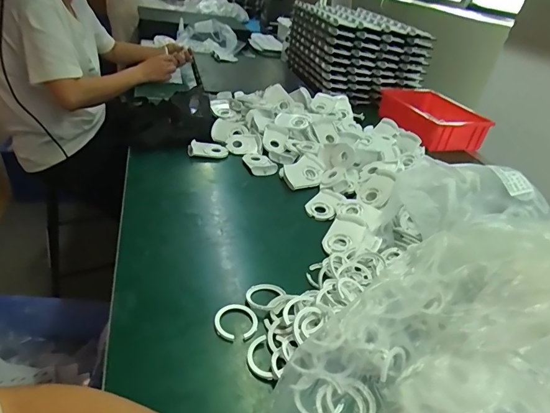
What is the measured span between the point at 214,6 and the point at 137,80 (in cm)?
141.5

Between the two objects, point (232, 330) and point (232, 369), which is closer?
point (232, 369)

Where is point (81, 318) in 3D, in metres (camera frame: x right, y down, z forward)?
(-0.600, 0.346, 1.166)

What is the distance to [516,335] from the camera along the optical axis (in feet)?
1.242

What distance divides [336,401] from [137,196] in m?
0.446

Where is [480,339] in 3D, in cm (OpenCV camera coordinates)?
(20.8, 13.5, 38.0)

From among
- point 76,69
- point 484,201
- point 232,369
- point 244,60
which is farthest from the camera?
point 244,60

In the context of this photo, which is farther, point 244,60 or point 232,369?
point 244,60

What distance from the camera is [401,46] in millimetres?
1238

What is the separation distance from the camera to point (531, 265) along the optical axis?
0.410 metres

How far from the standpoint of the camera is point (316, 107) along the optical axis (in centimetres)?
99.3

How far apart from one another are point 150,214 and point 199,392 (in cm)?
31.3

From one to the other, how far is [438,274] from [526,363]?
0.386ft

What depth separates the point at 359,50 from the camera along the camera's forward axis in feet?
4.012

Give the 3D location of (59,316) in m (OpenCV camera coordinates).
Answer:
(-0.661, 0.337, 1.155)

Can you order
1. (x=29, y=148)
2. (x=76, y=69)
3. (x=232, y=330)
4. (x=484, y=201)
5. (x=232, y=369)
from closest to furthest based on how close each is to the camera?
(x=232, y=369)
(x=232, y=330)
(x=484, y=201)
(x=76, y=69)
(x=29, y=148)

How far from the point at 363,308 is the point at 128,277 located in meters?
0.301

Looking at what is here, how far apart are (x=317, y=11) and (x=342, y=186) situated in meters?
0.906

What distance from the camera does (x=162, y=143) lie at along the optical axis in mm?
839

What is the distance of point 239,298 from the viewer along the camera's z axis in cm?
48.9

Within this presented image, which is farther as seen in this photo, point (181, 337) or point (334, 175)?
point (334, 175)

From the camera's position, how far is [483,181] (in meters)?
0.629

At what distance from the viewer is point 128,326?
433 millimetres
